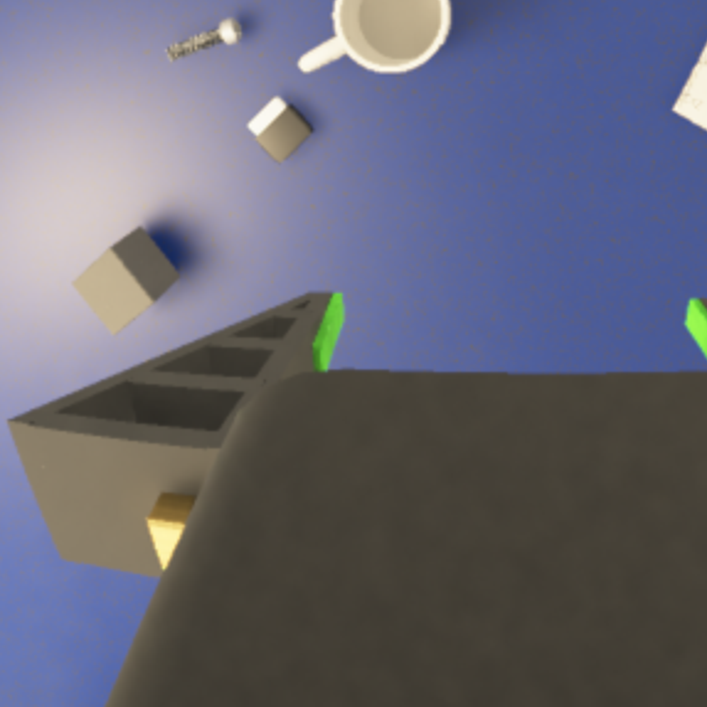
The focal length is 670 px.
**I'd like the distance from the camera to the block located at x=126, y=279.**
About 490 mm

**Tell me the distance between the bolt located at x=208, y=40 and the mug located at x=387, y=18.**
About 131 mm

**What's the distance between the spot at pixel x=254, y=304 and the block located at x=126, y=279?**
About 107 mm

**Where along the depth axis is the spot at pixel x=254, y=304, counting from the camera?**
About 542 mm

**Which object has the greater depth, the plug located at x=279, y=129 or the spot at pixel x=60, y=644?**
The spot at pixel x=60, y=644

